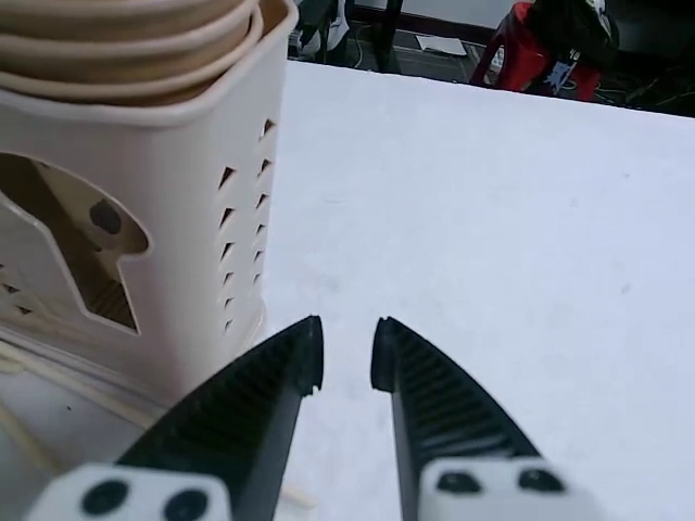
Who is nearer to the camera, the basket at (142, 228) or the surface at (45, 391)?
The basket at (142, 228) and the surface at (45, 391) differ in depth, and the closer of them is the basket at (142, 228).

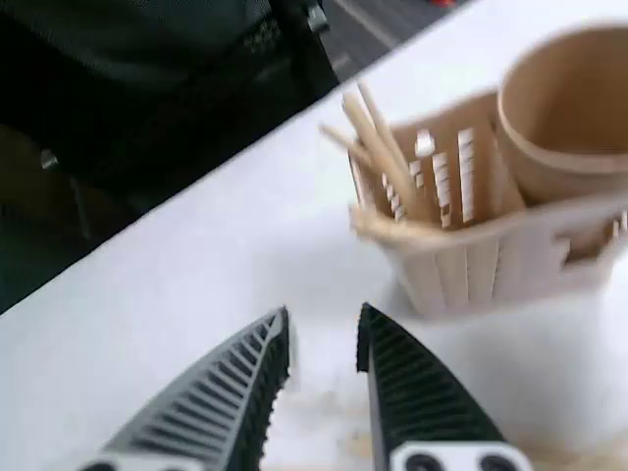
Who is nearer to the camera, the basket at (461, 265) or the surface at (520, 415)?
The basket at (461, 265) and the surface at (520, 415) differ in depth, and the closer of them is the basket at (461, 265).

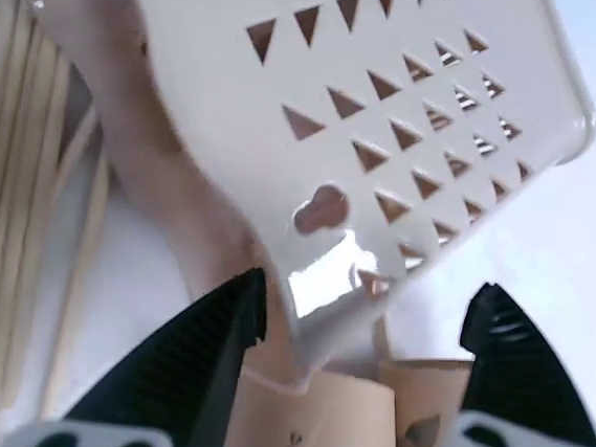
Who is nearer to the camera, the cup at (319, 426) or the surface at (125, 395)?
The cup at (319, 426) and the surface at (125, 395) differ in depth, and the closer of them is the surface at (125, 395).

